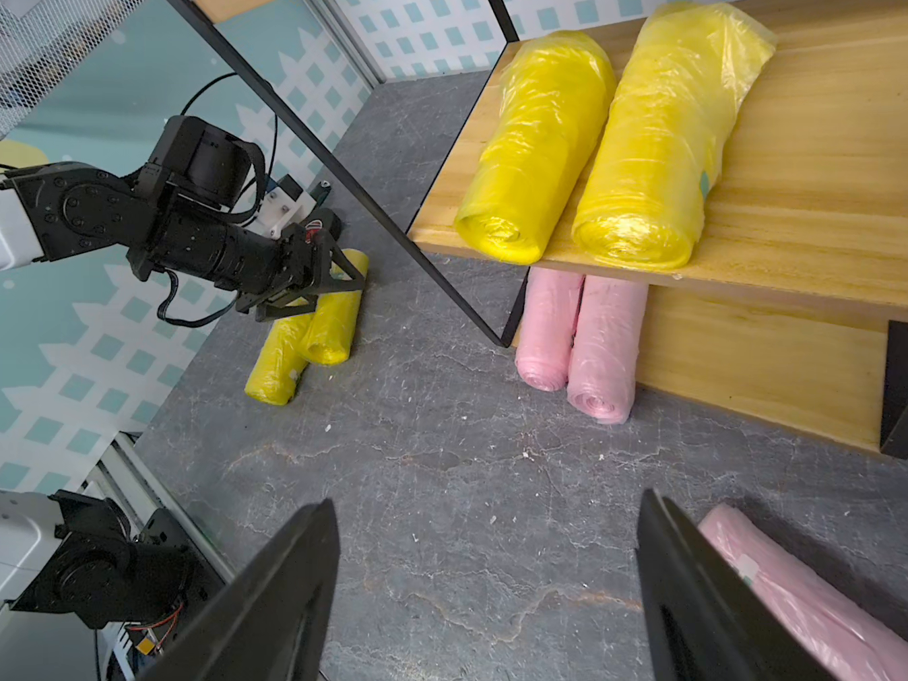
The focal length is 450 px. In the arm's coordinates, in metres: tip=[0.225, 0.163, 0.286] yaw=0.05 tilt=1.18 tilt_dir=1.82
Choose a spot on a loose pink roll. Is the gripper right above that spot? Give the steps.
Loose pink roll: pixel (824, 618)
Where the gripper would land: (667, 626)
Offset right in the picture ~ 0.082 m
Offset up in the picture ~ -0.001 m
Picture right, in the arm's axes = (cos(yaw), sin(yaw)) = (cos(0.05), sin(0.05)) = (0.999, 0.050)
Picture up, in the arm's axes = (-sin(yaw), cos(yaw)) = (-0.050, 0.999)
Move = offset right * picture right + offset up * picture up = 0.082 * (0.999, 0.050) + (-0.001) * (-0.050, 0.999) = (0.082, 0.003) m
Goal = tip + move = (0.225, 0.163) + (0.082, 0.003) = (0.307, 0.166) m
Length of the move = sqrt(0.082**2 + 0.003**2) = 0.082 m
Lined up (within 0.02 m)? 0.082 >= 0.02, so no
